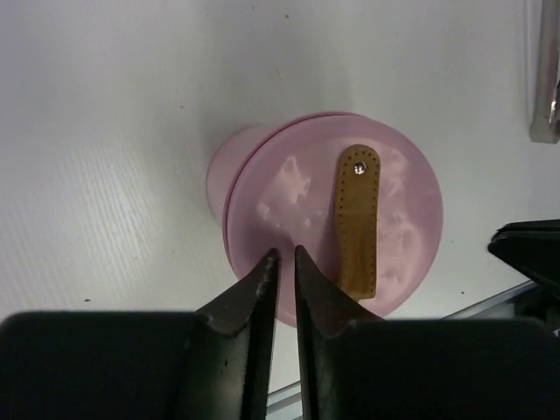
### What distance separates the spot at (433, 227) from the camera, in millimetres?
Close to 179 millimetres.

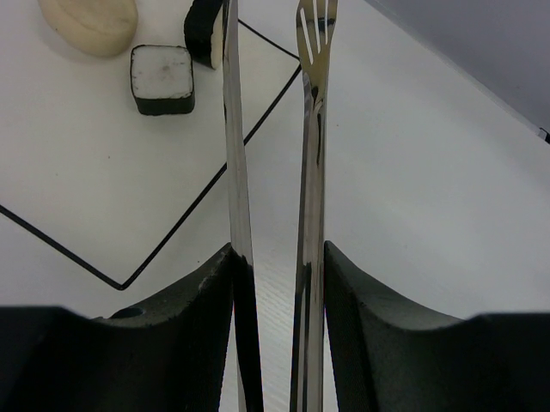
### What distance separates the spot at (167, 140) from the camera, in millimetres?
Close to 242 millimetres.

